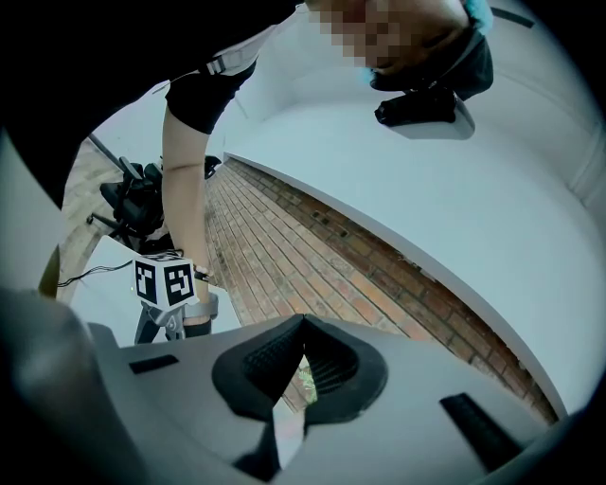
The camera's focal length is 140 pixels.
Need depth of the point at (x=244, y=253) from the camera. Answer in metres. Roughly 0.77 metres.
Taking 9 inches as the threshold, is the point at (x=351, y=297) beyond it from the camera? yes
